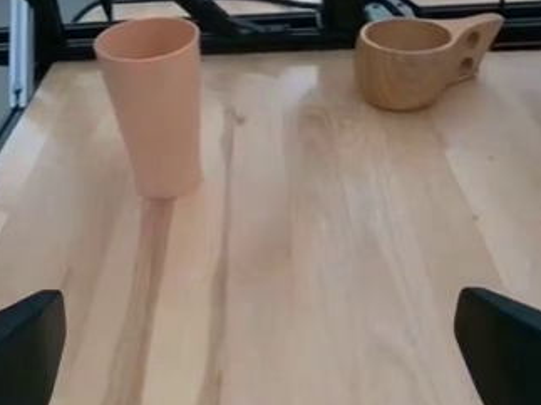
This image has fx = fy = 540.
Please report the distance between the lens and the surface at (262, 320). 356 millimetres
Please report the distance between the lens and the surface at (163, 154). 421 millimetres
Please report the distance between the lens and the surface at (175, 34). 412 millimetres
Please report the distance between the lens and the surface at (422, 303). 370 millimetres
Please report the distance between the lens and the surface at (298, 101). 573 millimetres
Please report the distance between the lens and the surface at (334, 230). 424 millimetres
